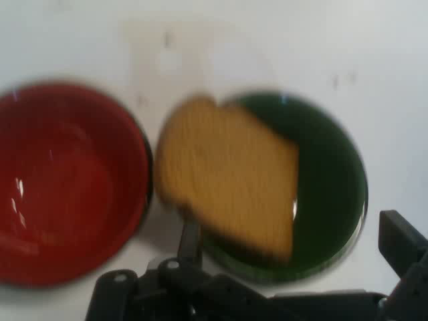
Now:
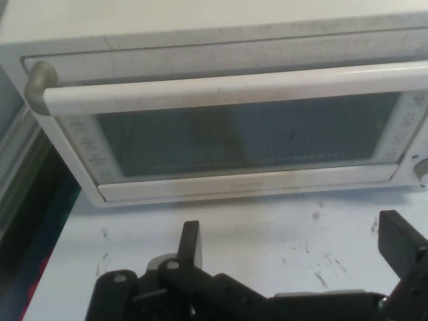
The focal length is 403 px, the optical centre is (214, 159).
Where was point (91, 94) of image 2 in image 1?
out of view
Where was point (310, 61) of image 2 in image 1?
out of view
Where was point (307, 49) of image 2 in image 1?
out of view
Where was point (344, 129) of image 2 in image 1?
out of view
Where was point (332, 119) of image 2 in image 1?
out of view
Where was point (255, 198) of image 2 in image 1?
out of view
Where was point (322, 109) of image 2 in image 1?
out of view
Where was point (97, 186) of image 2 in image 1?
out of view
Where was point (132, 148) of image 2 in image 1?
out of view
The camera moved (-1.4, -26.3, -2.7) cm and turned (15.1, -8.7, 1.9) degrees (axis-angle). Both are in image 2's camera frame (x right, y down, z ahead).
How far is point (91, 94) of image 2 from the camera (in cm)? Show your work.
Same point in image 1: out of view, so can't triangulate
Depth ~ 32.4 cm
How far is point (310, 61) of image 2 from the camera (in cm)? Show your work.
Same point in image 1: out of view, so can't triangulate
Depth ~ 36.8 cm
